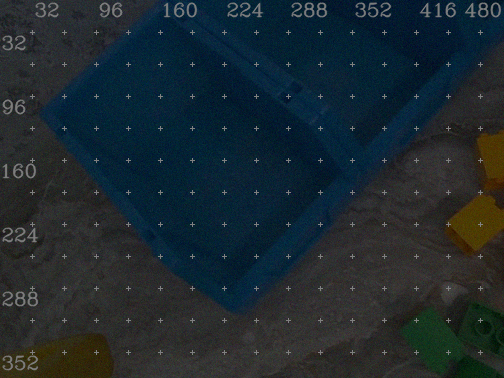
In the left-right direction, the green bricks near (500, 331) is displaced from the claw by 14 cm right.
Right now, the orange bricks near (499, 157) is 31 cm from the gripper tips.
